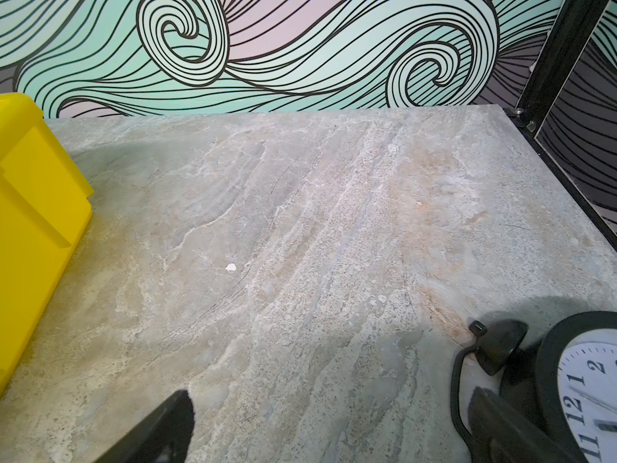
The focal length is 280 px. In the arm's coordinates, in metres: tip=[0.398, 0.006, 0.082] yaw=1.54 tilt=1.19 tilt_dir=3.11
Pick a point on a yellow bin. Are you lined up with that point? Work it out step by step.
Yellow bin: at (3, 187)
Spot straight below the gripper: (326, 446)
Gap right in the picture ≈ -0.203 m
Gap up in the picture ≈ 0.119 m
Picture right, in the arm's axes = (cos(yaw), sin(yaw)) = (cos(1.54), sin(1.54)) = (0.031, 1.000)
Picture up, in the arm's axes = (-sin(yaw), cos(yaw)) = (-1.000, 0.031)
Move = gap right · picture right + gap up · picture up = -0.203 · (0.031, 1.000) + 0.119 · (-1.000, 0.031) = (-0.125, -0.199) m
New position = tip + move = (0.398, 0.006) + (-0.125, -0.199) = (0.273, -0.193) m
Length of the move = √((-0.125)² + (-0.199)²) = 0.235 m
Lined up (within 0.02 m)? 0.235 ≥ 0.02, so no
